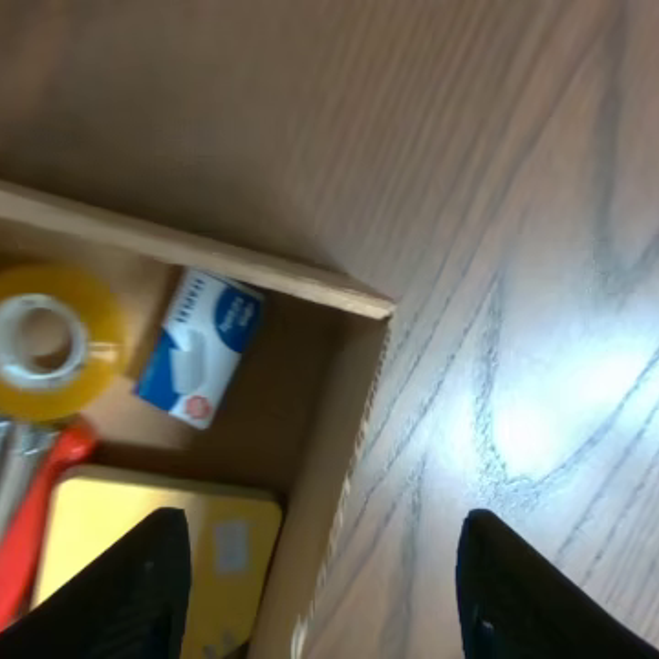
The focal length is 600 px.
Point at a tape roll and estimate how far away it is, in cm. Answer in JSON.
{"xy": [41, 321], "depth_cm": 21.3}
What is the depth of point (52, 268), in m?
0.206
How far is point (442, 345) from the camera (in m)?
0.236
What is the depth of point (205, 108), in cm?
21.9
